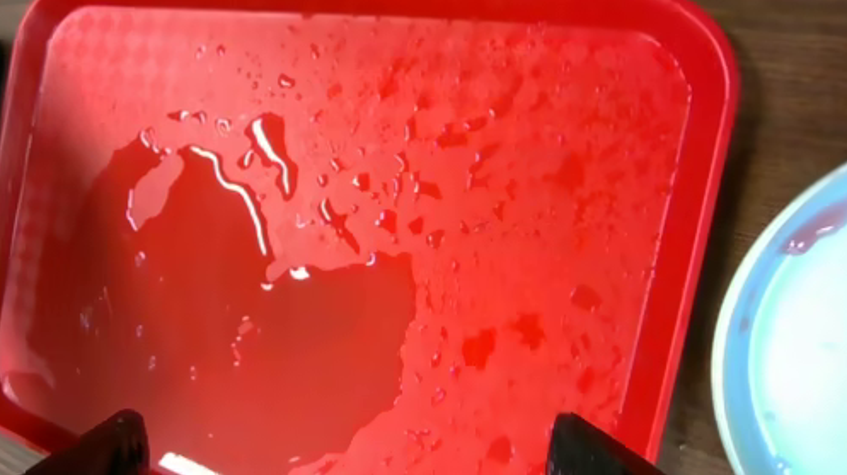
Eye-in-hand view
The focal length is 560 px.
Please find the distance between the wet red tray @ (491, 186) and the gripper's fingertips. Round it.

18cm

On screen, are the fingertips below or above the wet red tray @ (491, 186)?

below

